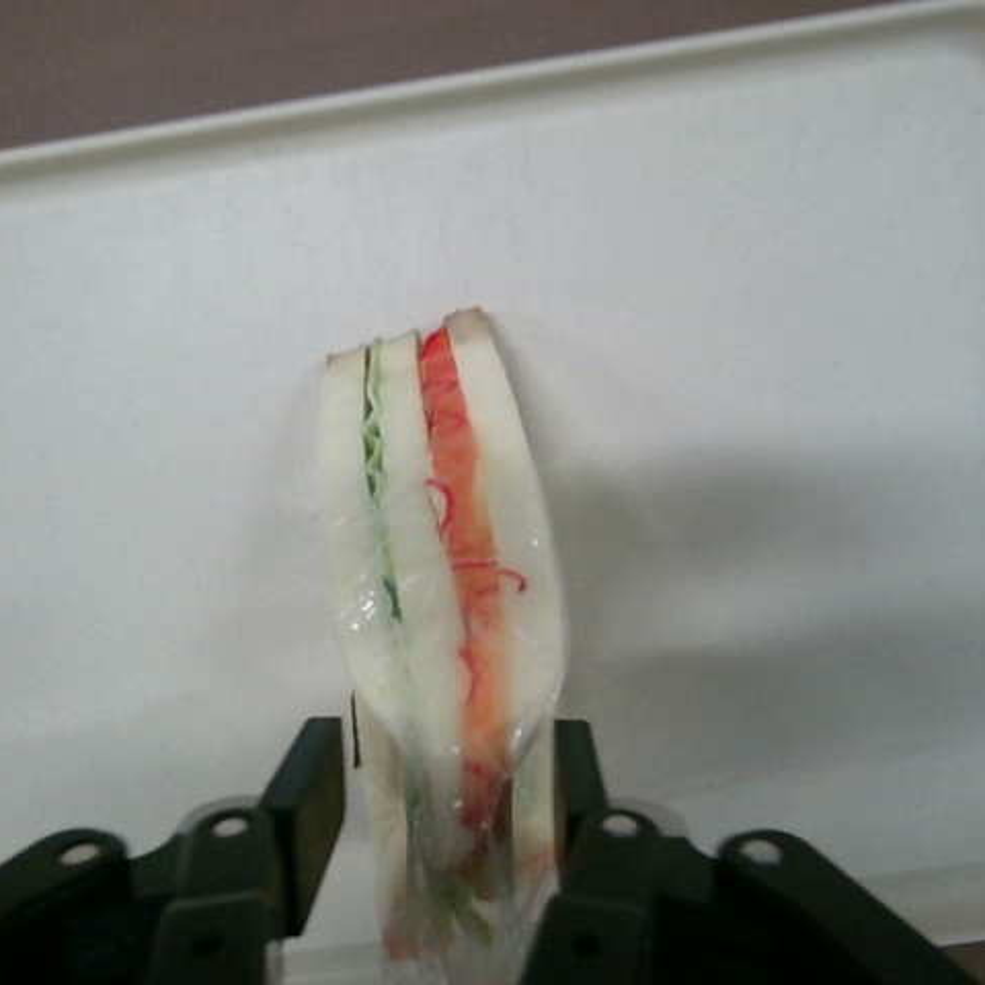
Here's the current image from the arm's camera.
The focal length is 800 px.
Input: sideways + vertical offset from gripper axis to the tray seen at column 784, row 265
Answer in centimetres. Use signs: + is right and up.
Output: (+8.8, +10.7)
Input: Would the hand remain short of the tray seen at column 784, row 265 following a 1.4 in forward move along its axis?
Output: Yep.
